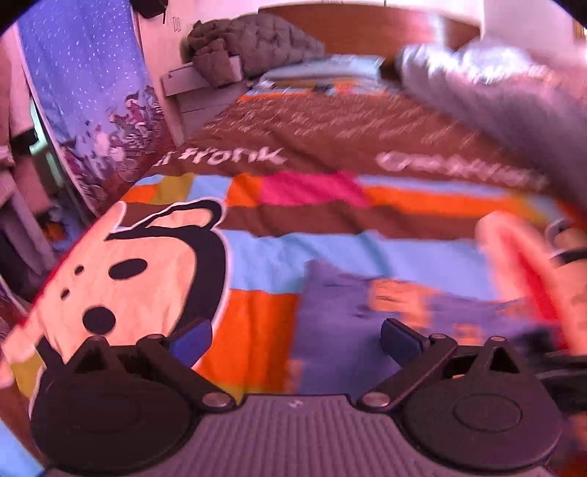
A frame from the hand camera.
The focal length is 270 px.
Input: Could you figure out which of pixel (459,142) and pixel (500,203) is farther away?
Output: Measured from the camera, the farther of pixel (459,142) and pixel (500,203) is pixel (459,142).
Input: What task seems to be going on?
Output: The gripper seems to be folding or handling a purple garment on a bed.
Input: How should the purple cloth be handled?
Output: Pinch it gently by an edge and move it slowly so it doesn't bunch up.
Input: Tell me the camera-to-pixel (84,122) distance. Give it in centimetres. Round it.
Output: From where the picture was taken, pixel (84,122) is about 60 cm away.
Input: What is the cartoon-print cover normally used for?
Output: Covering a bed
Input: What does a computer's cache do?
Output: It keeps frequently used data close at hand so it can be reached faster.
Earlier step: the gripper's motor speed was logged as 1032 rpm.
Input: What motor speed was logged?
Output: 1032 rpm
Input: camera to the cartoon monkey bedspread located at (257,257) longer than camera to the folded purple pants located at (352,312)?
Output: Yes.
